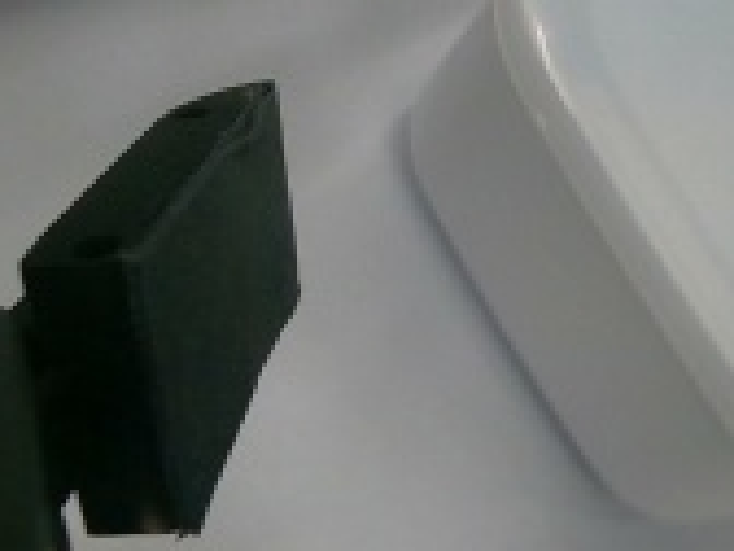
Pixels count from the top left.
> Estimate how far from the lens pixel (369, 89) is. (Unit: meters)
about 0.22 meters
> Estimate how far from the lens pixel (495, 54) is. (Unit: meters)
about 0.16 meters
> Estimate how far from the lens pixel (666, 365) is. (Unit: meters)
about 0.17 meters
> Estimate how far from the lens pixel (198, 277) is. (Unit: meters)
about 0.09 meters
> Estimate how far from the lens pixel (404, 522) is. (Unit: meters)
about 0.19 meters
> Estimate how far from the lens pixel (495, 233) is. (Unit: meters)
about 0.19 meters
